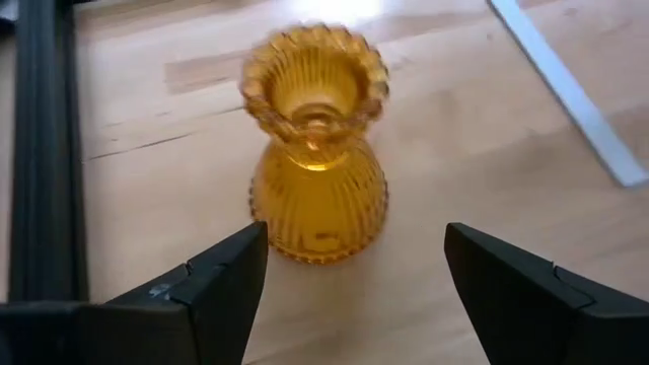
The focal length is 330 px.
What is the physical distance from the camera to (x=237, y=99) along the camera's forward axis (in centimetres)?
18.9

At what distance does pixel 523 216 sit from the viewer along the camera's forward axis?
168 millimetres

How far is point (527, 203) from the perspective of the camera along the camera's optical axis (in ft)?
0.558

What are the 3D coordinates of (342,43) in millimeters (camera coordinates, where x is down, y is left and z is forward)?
(-39, -4, 90)

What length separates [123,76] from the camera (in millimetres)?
193

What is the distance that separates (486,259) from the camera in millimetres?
82

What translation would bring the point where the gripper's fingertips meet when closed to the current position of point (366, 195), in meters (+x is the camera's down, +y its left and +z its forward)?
(-0.015, -0.007, 0.033)

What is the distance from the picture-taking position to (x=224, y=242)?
0.089 m

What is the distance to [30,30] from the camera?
18.1 centimetres

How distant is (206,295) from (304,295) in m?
0.094

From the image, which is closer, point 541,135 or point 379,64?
point 379,64

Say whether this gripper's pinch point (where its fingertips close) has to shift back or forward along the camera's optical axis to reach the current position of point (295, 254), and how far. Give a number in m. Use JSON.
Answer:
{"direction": "forward", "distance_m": 0.044}

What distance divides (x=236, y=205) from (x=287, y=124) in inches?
3.66

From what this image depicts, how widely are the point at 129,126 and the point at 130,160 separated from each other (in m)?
0.022

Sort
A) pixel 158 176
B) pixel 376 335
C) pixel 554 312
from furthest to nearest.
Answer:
pixel 158 176 → pixel 376 335 → pixel 554 312

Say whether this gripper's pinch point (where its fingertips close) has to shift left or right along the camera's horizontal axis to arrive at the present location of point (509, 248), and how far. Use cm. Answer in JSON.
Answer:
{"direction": "right", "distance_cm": 3.6}

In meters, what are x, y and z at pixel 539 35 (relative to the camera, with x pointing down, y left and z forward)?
(-0.096, -0.137, 0.210)

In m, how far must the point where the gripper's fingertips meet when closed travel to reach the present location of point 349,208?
0.029

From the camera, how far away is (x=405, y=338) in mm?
148

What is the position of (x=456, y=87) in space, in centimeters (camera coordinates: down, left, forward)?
(-5.8, -7.7, 19.5)

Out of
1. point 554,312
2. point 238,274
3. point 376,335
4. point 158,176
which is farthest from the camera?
point 158,176

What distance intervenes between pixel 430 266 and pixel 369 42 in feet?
0.456

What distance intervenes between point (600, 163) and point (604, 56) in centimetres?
8.0

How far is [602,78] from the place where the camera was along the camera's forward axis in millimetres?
200

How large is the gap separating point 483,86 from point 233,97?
0.148 m

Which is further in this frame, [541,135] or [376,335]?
[541,135]

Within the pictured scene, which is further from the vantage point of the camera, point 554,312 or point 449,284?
point 449,284
